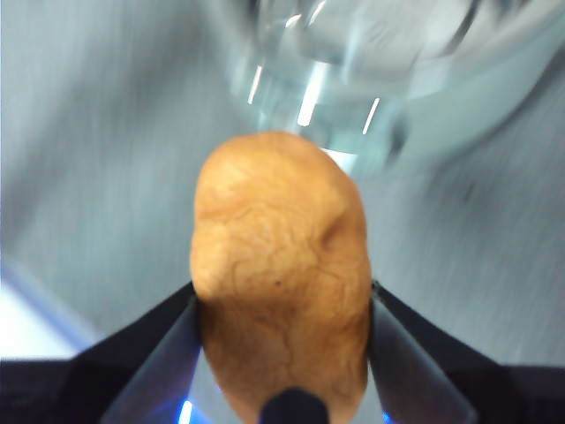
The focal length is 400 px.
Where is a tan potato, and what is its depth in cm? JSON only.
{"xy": [279, 261], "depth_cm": 9.6}
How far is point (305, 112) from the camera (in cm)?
23.1
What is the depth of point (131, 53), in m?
0.41
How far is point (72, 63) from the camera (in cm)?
42.2
